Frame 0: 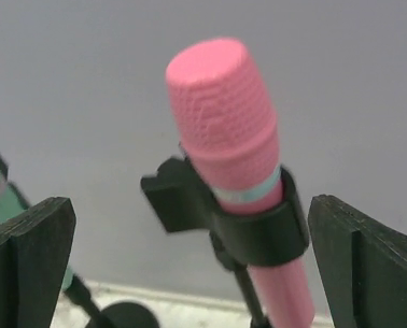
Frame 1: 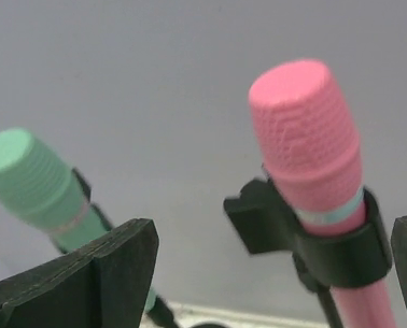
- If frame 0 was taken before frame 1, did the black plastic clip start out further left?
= yes
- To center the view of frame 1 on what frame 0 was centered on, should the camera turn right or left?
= right
